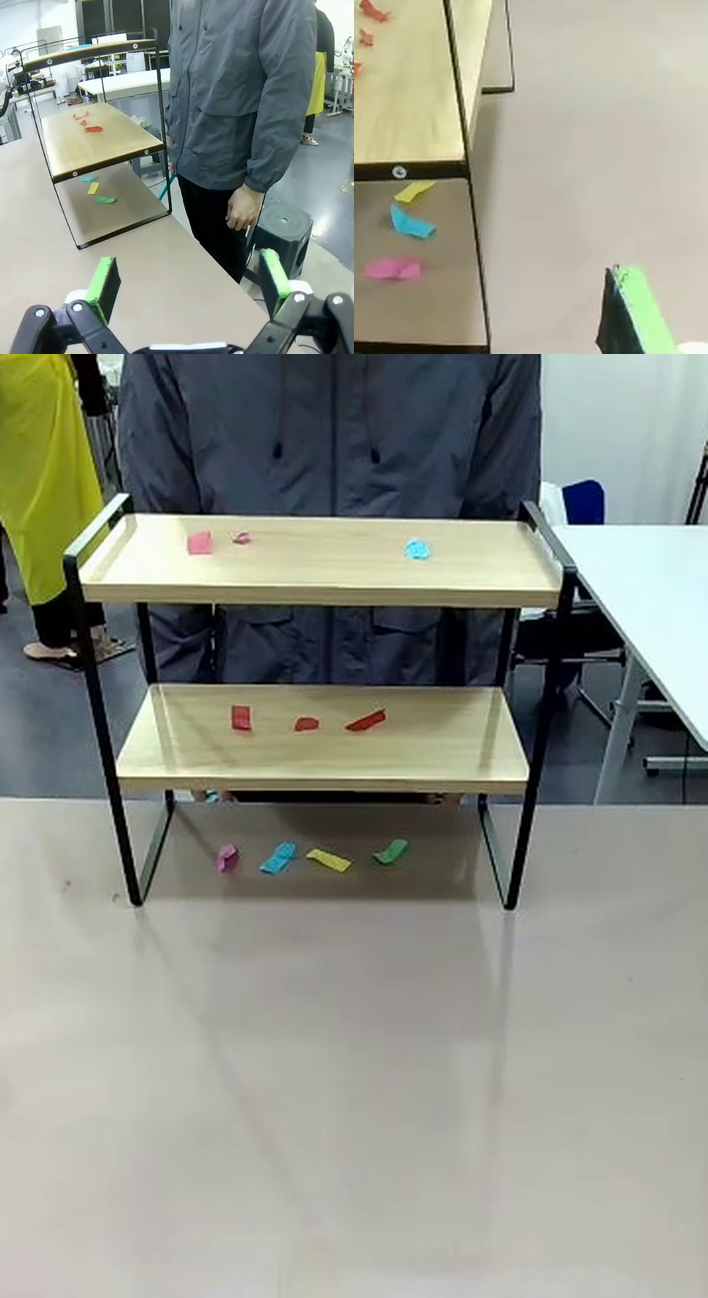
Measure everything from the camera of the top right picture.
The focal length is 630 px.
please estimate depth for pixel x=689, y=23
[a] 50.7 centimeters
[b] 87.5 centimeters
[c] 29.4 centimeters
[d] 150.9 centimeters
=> b
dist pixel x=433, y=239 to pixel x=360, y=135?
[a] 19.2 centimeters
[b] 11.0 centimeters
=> a
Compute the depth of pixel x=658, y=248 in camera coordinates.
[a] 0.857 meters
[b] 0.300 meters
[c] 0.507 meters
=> c
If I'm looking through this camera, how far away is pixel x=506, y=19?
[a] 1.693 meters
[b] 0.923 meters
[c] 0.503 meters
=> b
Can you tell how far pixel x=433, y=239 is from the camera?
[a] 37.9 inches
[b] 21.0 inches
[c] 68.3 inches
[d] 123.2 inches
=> b
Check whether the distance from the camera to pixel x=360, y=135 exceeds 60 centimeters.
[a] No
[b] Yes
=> a
